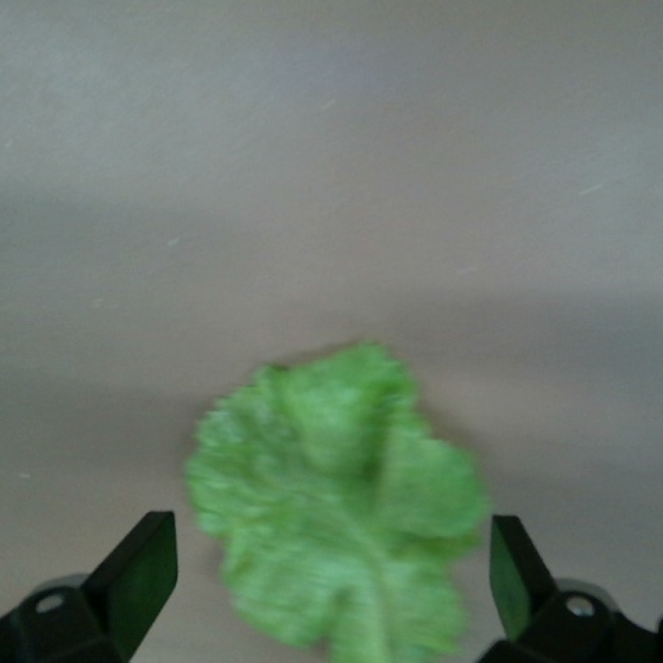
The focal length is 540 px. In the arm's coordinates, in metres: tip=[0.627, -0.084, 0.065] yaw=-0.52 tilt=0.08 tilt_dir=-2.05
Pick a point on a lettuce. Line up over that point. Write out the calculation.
Lettuce: at (344, 512)
Spot straight below the gripper: (344, 456)
Gap right in the picture ≈ 0.000 m
Gap up in the picture ≈ -0.026 m
Picture right, in the arm's axes = (cos(yaw), sin(yaw)) = (cos(-0.52), sin(-0.52)) = (0.868, -0.497)
Picture up, in the arm's axes = (-sin(yaw), cos(yaw)) = (0.497, 0.868)
Move = gap right × picture right + gap up × picture up = 0.000 × (0.868, -0.497) + (-0.026) × (0.497, 0.868) = (-0.013, -0.023) m
Target = tip + move = (0.627, -0.084) + (-0.013, -0.023) = (0.614, -0.107) m
Length of the move = √((-0.013)² + (-0.023)²) = 0.026 m
Lined up to begin with (within 0.02 m)? 0.026 ≥ 0.02, so no
